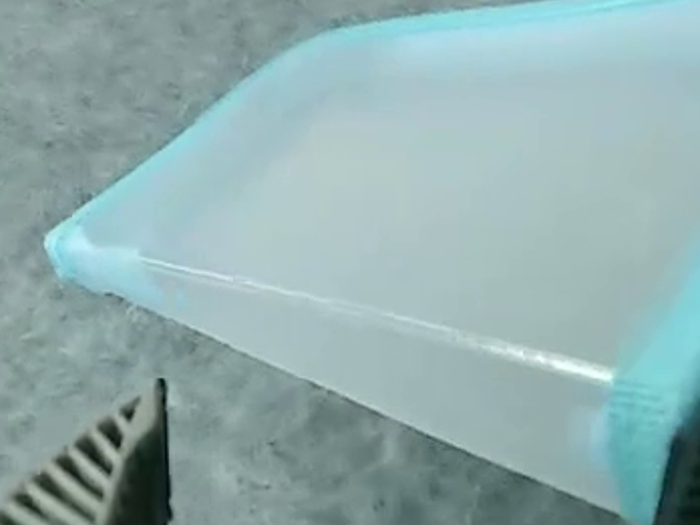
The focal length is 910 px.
In three-dimensional space, how far apart are the spot at (302, 9) and the spot at (9, 188)? (Unit: meters)
about 0.130 m
please estimate depth for the spot at (254, 409)
(Unit: meters)
about 0.266 m
Camera-to-spot at (433, 447) range? (Unit: meters)
about 0.256 m
Can you tell how far the spot at (17, 198) is from the camera? (Unit: meters)
about 0.313 m
What is the distance between the camera and the spot at (9, 188)? (Unit: meters)
about 0.316 m
Give me the direct distance from the spot at (684, 501) to the spot at (254, 409). (Unit: meters)
about 0.178 m
What is the distance between the spot at (433, 447) and the spot at (93, 39), measured point to point? (Unit: meters)
about 0.209 m
Judge whether the spot at (684, 501) lies more than 0.2 m away from the camera. Answer yes or no.
no
